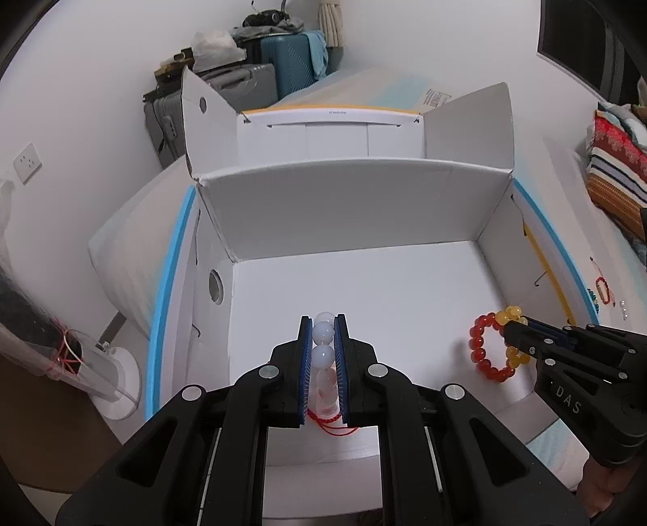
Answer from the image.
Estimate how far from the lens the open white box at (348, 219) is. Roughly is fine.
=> 0.25 m
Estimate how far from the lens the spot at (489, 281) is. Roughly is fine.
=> 0.26 m
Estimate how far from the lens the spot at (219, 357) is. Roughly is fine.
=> 0.20 m
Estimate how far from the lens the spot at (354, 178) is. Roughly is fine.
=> 0.21 m
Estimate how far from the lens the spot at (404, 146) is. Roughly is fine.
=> 0.40 m
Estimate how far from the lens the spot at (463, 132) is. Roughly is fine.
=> 0.28 m
